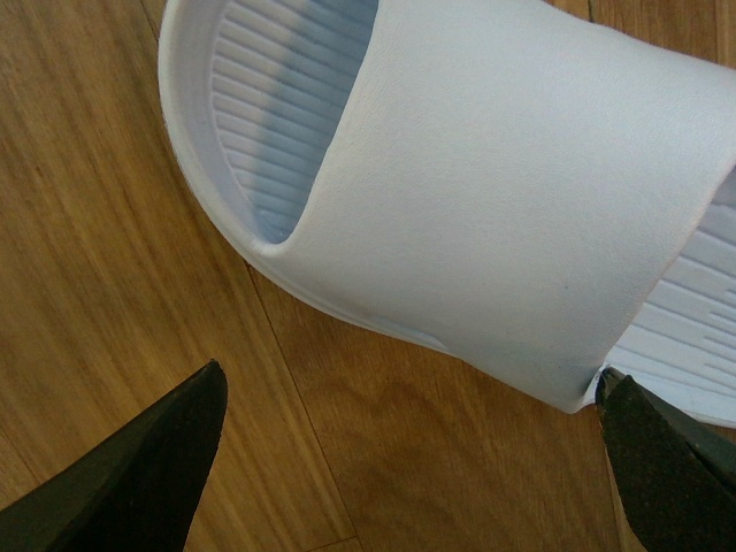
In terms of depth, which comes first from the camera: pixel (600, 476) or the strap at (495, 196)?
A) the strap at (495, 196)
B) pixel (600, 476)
A
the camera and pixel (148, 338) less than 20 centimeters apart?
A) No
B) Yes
B
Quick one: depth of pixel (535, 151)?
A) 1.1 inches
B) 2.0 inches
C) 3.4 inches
C
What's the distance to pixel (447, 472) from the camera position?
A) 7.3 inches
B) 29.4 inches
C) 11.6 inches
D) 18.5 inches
A
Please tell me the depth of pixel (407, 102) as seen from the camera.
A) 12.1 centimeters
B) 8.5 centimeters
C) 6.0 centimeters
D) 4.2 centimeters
B
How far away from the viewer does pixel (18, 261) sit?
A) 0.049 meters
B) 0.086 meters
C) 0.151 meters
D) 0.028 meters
C
